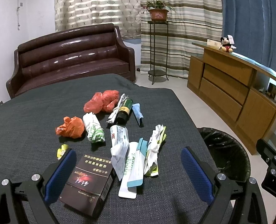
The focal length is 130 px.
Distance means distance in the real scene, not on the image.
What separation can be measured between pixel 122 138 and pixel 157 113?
12.0cm

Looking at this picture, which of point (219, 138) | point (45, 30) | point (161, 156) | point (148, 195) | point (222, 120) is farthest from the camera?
point (45, 30)

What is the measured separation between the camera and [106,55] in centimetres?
188.6

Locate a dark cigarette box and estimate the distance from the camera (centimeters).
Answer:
(87, 190), 12.0 centimeters

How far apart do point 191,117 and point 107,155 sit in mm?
1201

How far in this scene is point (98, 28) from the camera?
1716 mm

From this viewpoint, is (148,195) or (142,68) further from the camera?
(142,68)

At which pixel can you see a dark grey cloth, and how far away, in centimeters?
[21, 124], 25.2 centimeters

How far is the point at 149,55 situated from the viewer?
6.695ft

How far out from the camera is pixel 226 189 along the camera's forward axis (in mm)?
51

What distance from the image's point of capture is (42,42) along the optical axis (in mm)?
1376

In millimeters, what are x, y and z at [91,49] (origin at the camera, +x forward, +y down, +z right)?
(1827, -1017, -746)

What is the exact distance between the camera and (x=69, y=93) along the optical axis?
0.395m

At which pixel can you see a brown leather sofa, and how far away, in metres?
(69, 56), 1.678 metres

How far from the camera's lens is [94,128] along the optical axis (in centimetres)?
21.0

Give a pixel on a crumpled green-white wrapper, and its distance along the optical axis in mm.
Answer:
[95,129], 213 mm

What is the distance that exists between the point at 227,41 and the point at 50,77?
7.142 feet

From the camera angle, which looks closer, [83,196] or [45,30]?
[83,196]

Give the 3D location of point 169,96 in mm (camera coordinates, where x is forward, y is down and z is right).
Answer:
(355, -43, 88)

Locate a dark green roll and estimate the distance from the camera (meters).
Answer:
(125, 110), 0.266 meters

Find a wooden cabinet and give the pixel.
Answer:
[231,98]

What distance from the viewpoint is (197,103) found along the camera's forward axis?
143.3 cm

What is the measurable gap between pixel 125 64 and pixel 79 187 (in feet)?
5.696
